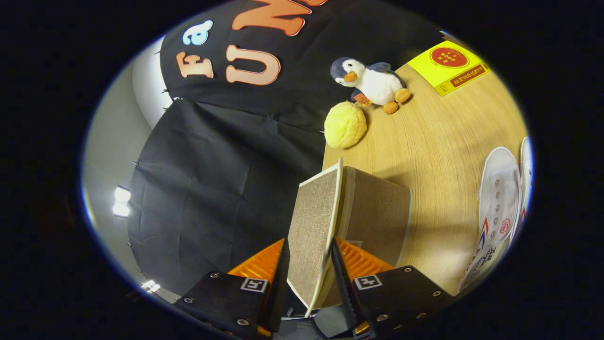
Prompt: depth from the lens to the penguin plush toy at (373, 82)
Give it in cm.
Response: 29.8

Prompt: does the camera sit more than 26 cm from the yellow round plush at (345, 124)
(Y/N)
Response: Y

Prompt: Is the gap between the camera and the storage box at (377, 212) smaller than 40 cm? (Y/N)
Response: Y

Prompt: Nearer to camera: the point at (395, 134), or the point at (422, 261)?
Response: point at (422, 261)

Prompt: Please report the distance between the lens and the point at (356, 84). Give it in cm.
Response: 32.7

